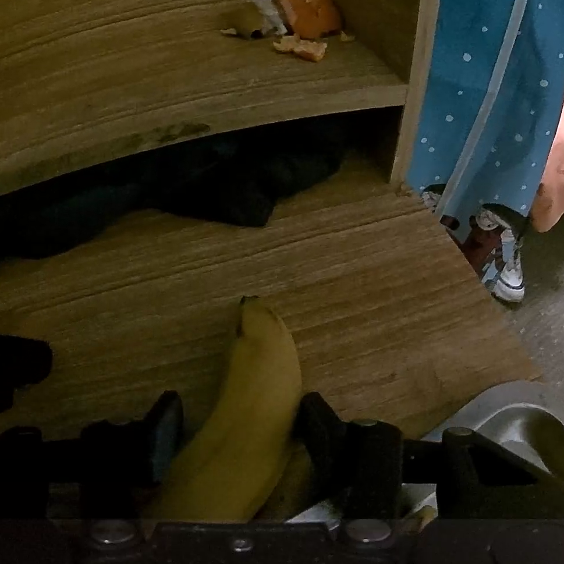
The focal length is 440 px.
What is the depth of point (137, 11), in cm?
21.8
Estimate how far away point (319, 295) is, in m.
0.20
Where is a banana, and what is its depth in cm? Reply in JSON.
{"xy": [231, 465], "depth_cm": 12.9}
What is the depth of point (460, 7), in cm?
22.3
